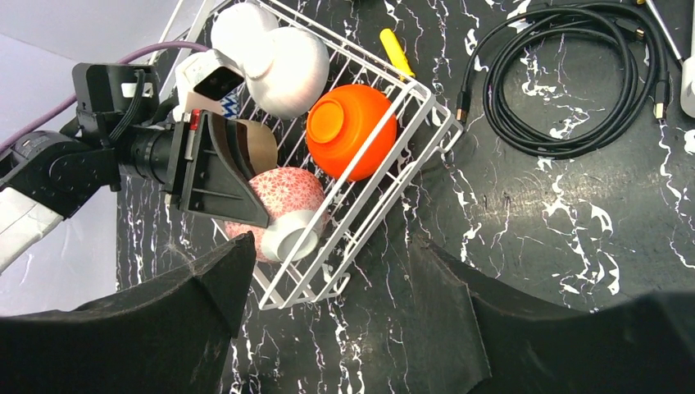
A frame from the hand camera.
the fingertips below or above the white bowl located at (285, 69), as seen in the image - Below.
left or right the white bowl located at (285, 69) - Left.
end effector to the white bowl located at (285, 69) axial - 307 mm.
